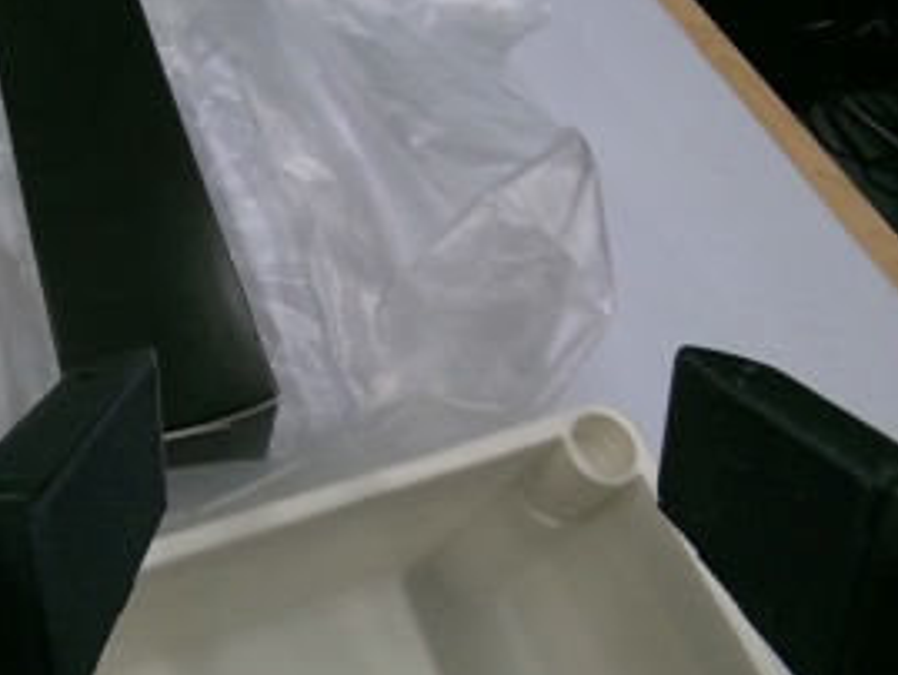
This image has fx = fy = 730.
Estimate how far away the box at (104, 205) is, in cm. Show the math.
Actual size ≈ 4.7 cm
Edges: (32, 231), (199, 172)
Size in pixels = sqrt((199 - 32)^2 + (231 - 172)^2) = 177 px
Distance = focal length * actual size / size in pixels = 730 * 4.7 / 177 = 19.4 cm
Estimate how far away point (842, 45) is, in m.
1.596
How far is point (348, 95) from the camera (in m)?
0.284
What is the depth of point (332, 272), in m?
0.256
